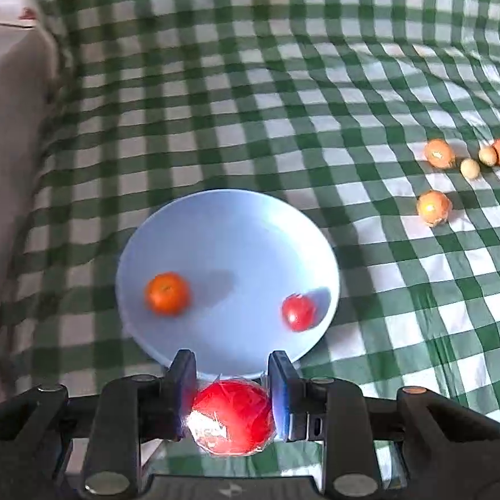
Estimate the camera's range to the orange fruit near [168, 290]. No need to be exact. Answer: 36cm
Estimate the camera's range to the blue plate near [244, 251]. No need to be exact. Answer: 41cm
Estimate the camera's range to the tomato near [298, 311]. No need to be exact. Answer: 35cm
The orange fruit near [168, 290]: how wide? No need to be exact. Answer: 4cm
